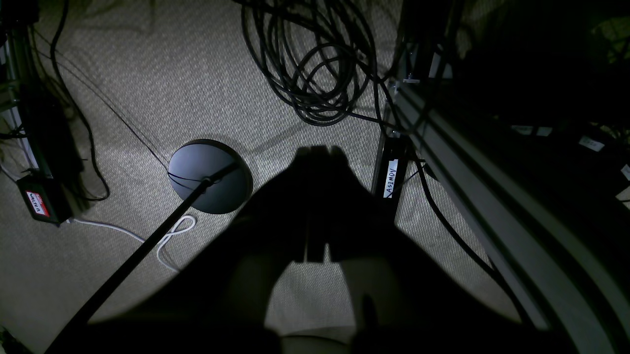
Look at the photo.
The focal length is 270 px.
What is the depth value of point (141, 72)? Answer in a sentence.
Relative to the camera, point (141, 72) sits at a depth of 44.4 centimetres.
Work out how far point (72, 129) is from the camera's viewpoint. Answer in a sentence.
The range from the camera to point (72, 129) is 51.3 centimetres.
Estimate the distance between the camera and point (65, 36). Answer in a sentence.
The camera sees point (65, 36) at a depth of 43.1 centimetres.
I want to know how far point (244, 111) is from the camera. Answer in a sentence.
The distance between the camera and point (244, 111) comes out to 44.9 centimetres.
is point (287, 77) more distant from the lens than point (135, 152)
no
